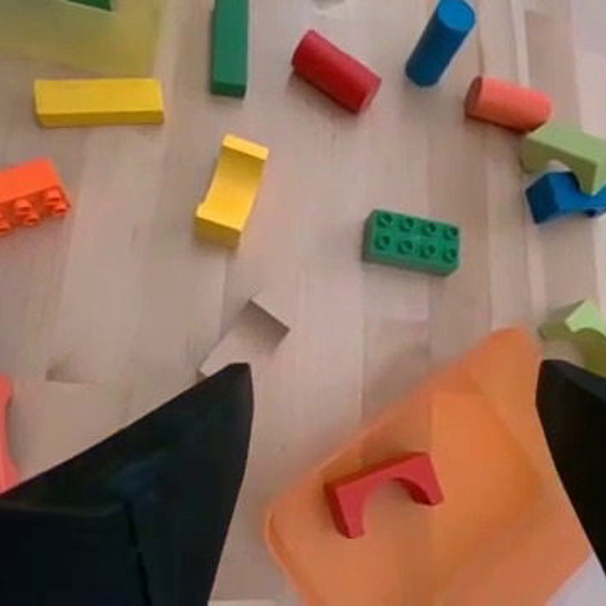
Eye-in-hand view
After the long yellow block seen at x=74, y=101 and the green bar seen at x=234, y=66 trade places, the green bar seen at x=234, y=66 ends up on which side of where it started in the image, left or right? left
Which way should the long yellow block seen at x=74, y=101 slide to get closer to the centre of the photo, left or right? right
Bucketing x into two bins where bin 0 is the left half, which does the part of the orange tray seen at x=489, y=547 fall in, column 1 or column 0? column 1
